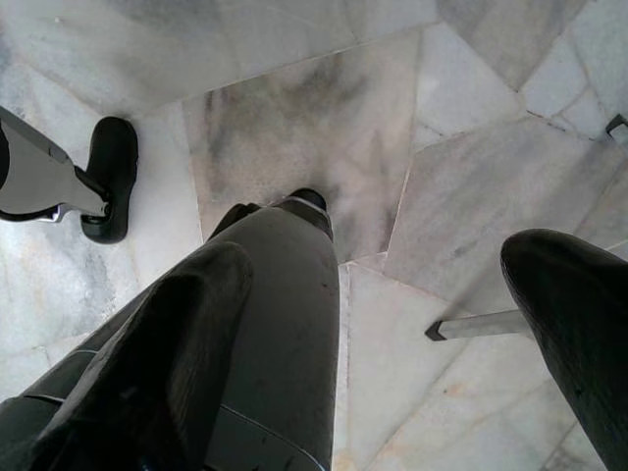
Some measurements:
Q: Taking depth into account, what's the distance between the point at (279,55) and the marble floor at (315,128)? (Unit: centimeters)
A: Close to 10.8 centimetres.
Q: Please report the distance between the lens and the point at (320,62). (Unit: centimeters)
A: Looks like 54.6 centimetres.
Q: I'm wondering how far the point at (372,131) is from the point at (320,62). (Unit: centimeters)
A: Looks like 11.9 centimetres.
